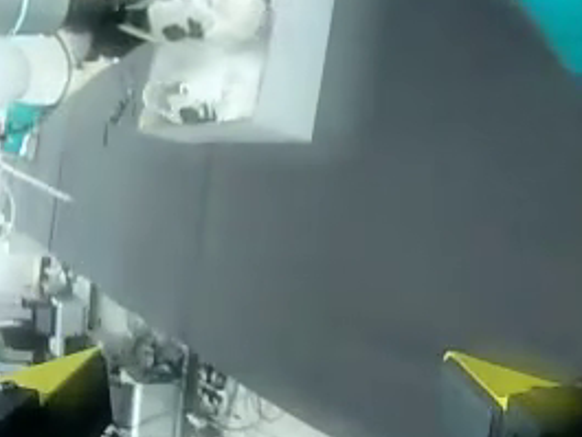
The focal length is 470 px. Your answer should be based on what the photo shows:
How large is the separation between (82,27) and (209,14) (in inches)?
8.21

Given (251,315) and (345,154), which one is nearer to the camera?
(345,154)

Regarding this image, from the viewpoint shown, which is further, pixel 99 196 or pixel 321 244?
pixel 99 196

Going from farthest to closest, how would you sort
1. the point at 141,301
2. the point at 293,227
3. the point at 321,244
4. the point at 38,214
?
the point at 38,214 > the point at 141,301 > the point at 293,227 > the point at 321,244

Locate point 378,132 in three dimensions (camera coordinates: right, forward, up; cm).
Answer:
(10.3, 52.9, 9.9)

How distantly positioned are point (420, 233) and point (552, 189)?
14.9cm

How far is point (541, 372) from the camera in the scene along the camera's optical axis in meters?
0.354

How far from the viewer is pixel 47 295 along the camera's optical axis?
133.70 inches

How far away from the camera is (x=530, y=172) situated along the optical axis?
38.6 cm

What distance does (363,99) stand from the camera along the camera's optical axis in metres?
0.552

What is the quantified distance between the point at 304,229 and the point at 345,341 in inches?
6.22

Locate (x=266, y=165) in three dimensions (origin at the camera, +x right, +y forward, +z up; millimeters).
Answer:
(-36, 682, 78)

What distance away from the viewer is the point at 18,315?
3470 millimetres

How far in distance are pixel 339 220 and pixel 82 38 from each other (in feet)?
1.630

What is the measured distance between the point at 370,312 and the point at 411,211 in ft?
0.400

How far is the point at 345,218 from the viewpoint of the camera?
0.554 metres

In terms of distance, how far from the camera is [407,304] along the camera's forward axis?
1.554ft

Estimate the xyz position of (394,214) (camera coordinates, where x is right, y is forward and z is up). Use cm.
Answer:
(11.3, 50.0, 0.4)

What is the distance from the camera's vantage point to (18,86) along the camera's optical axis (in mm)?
574

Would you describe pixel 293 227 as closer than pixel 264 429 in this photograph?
Yes

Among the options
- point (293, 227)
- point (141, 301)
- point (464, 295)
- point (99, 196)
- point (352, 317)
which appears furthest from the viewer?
point (99, 196)

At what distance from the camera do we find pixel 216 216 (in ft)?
2.531

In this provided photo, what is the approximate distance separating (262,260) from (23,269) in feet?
13.780
